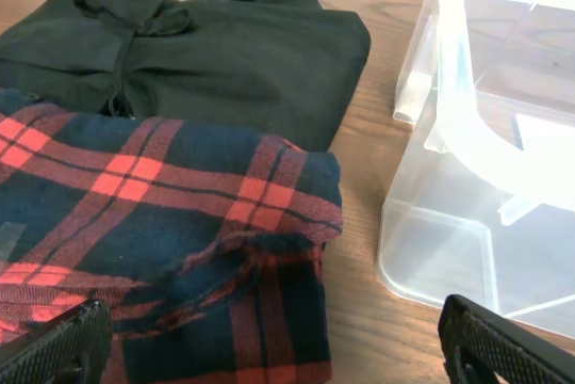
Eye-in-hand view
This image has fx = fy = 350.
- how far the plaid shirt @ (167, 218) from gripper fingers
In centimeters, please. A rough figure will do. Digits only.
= 10
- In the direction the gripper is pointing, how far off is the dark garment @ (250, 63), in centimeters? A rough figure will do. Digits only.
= 20
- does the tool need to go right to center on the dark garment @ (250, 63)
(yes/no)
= No
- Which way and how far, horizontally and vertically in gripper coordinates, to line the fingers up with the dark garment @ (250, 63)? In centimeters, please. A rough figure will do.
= left 1 and up 5
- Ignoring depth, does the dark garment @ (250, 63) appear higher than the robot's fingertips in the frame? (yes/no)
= Yes
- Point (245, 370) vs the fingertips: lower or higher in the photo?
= Lower
